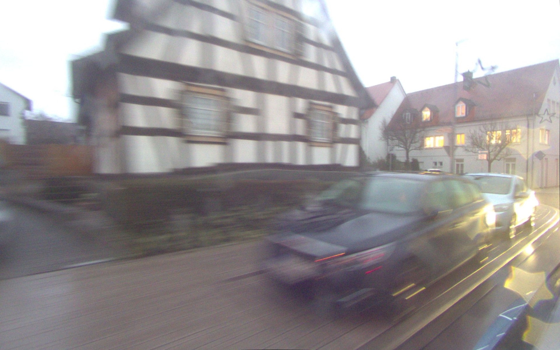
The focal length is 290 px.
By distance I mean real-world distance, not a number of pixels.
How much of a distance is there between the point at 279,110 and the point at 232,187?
3884mm

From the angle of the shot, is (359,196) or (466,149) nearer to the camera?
(359,196)

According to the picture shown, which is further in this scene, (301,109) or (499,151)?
(499,151)

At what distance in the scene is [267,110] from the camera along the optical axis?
8.43 meters

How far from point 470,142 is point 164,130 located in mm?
32690

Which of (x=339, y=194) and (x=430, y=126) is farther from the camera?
(x=430, y=126)

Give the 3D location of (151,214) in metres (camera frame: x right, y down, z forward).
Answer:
(-1.94, 0.64, 4.51)

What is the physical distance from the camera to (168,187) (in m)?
4.66

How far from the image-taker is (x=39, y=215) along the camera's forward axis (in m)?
6.76

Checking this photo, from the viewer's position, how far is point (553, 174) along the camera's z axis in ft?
90.8

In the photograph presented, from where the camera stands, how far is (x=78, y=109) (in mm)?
10370

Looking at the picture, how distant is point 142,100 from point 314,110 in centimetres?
508

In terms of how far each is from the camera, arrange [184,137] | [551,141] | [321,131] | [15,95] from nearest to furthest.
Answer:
[184,137]
[321,131]
[551,141]
[15,95]

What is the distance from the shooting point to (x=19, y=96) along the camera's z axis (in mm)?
31528

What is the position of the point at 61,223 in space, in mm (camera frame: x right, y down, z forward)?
(-4428, 1031, 5966)

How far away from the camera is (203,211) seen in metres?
5.12

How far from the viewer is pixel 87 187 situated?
9.43 m

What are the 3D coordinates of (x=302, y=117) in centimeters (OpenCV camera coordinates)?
(85, -164, 919)

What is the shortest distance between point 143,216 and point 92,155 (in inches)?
265

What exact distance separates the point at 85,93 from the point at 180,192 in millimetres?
5966

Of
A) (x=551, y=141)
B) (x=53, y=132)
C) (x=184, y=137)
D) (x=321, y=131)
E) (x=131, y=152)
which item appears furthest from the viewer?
(x=53, y=132)

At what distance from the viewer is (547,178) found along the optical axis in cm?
2679

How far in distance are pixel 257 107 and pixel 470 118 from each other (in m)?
29.9
